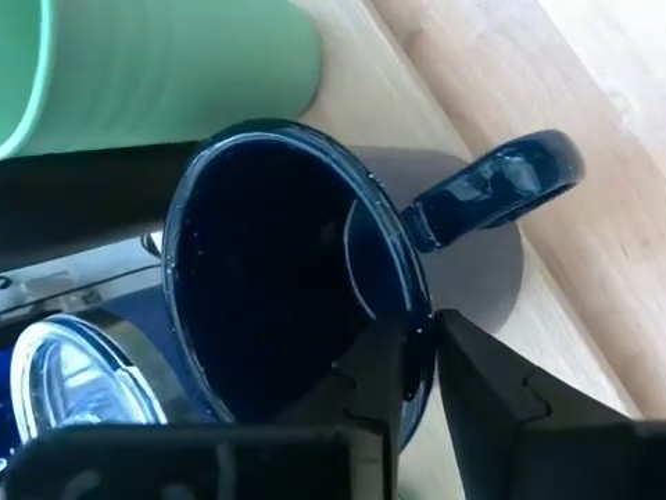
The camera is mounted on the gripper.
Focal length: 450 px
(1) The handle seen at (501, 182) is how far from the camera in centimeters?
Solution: Approximately 10.0 centimeters.
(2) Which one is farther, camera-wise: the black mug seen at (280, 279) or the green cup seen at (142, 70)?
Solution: The black mug.
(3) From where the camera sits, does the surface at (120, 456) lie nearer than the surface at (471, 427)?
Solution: Yes.
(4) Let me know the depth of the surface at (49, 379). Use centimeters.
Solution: Approximately 16.6 centimeters.
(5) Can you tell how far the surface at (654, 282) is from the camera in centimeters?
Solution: Approximately 17.9 centimeters.
